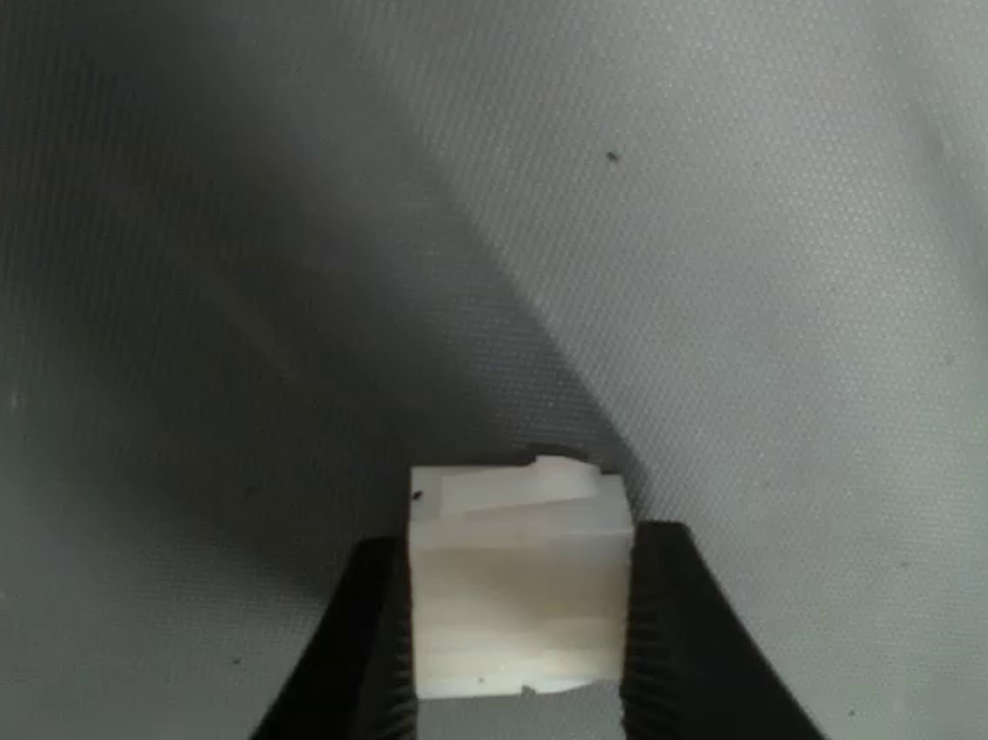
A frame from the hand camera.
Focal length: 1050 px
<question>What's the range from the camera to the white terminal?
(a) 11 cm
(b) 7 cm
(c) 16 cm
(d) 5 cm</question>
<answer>(a)</answer>
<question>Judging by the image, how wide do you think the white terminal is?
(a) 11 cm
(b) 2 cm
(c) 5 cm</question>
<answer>(b)</answer>
